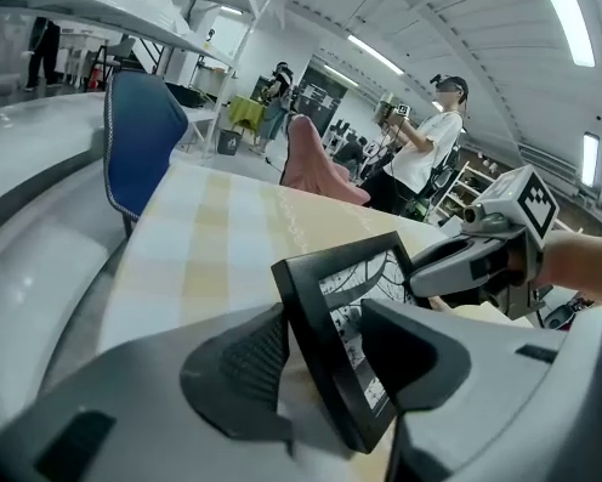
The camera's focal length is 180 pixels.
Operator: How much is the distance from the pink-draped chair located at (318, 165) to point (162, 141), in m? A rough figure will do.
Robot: 0.9
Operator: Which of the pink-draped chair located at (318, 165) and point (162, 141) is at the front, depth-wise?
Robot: point (162, 141)
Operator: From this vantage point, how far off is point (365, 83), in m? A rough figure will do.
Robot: 3.9
